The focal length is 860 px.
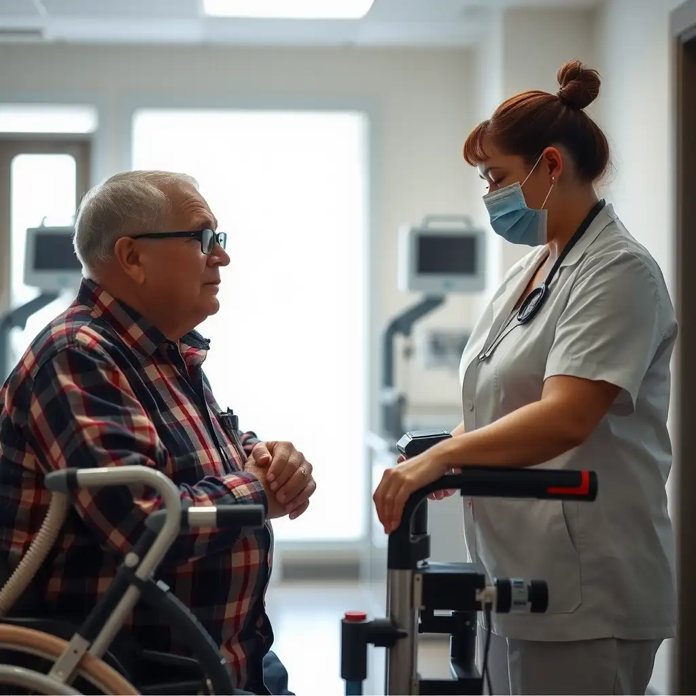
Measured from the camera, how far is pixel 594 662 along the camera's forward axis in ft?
4.66

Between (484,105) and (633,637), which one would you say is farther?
(484,105)

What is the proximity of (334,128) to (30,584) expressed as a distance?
3739 mm

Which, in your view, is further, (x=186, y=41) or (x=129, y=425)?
(x=186, y=41)

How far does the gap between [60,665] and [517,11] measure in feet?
11.7

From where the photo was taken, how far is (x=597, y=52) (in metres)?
3.83

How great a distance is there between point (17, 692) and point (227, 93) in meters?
3.78

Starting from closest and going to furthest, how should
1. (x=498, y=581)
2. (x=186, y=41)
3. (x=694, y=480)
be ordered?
(x=498, y=581) → (x=694, y=480) → (x=186, y=41)

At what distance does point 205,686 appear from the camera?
120 centimetres

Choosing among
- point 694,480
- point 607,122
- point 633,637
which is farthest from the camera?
point 607,122

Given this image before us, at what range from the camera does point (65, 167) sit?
4672 mm

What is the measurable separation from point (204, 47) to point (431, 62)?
1.19 meters

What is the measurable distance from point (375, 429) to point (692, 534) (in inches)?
79.7

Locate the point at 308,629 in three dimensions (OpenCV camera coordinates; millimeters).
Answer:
(-165, 1190, 3652)

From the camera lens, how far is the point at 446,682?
1215 millimetres

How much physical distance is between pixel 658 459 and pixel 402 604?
551mm

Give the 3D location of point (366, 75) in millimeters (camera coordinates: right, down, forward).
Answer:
(98, -1433, 4555)

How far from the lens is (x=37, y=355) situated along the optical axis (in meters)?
1.31

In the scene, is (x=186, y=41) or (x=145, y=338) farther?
(x=186, y=41)

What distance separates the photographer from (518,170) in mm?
1563

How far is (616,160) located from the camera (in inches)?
64.1

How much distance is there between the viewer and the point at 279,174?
4.66m

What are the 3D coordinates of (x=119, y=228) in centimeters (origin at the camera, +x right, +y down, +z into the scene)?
(-39, -21, 150)
